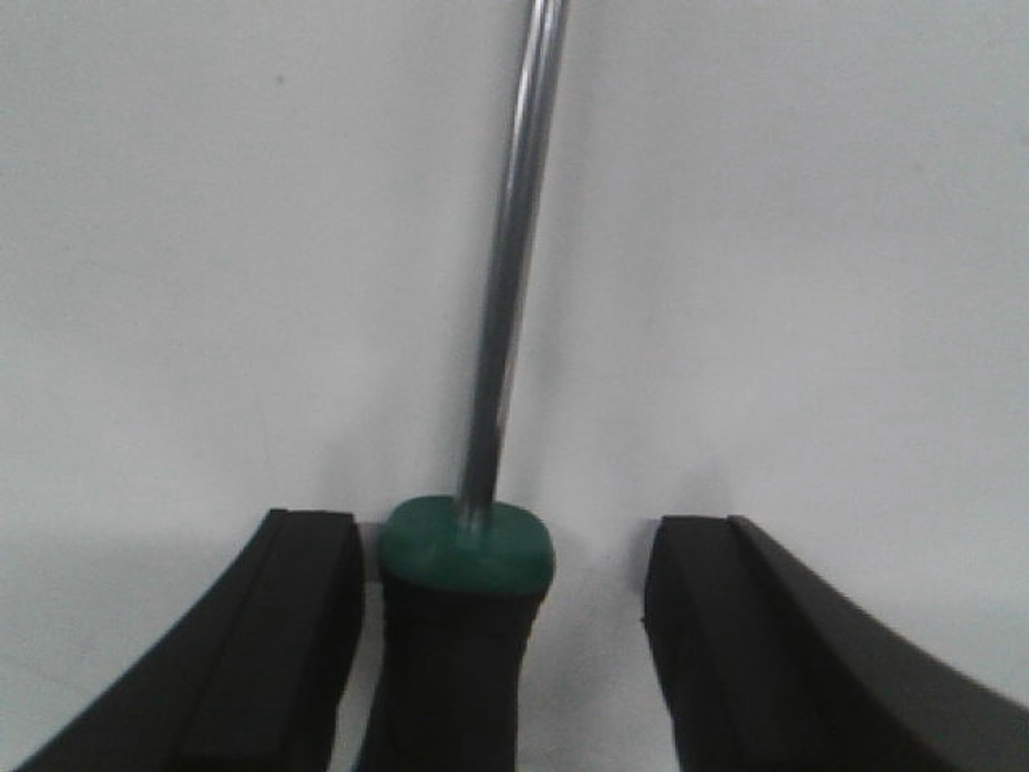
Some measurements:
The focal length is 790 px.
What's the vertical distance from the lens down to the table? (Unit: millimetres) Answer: The camera is at 116mm.
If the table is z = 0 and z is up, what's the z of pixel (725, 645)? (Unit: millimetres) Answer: It's 30mm up.
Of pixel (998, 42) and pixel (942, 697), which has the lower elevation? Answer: It's pixel (998, 42).
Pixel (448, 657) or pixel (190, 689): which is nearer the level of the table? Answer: It's pixel (448, 657).
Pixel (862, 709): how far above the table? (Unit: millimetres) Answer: Its height is 48mm.
